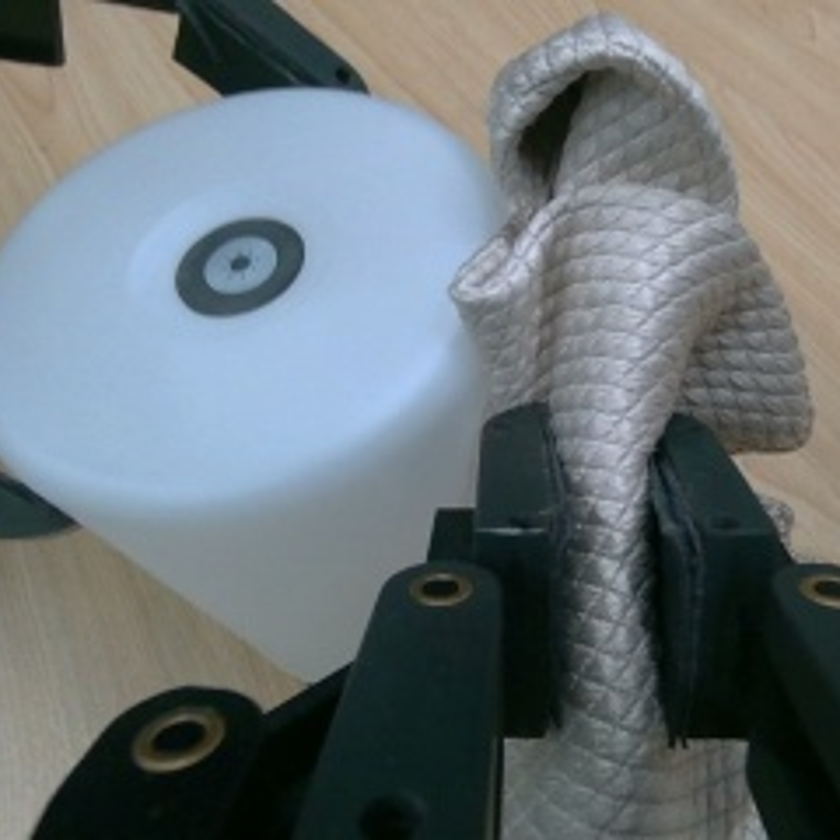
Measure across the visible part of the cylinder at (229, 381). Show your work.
Actual span ≈ 8.1 cm
Endpoints: (113, 542), (421, 117)
Apparent span = √((421 − 113)² + (542 − 117)²) = 525 px
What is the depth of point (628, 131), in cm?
9.1
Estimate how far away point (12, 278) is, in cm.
11.4
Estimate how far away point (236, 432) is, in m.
0.098
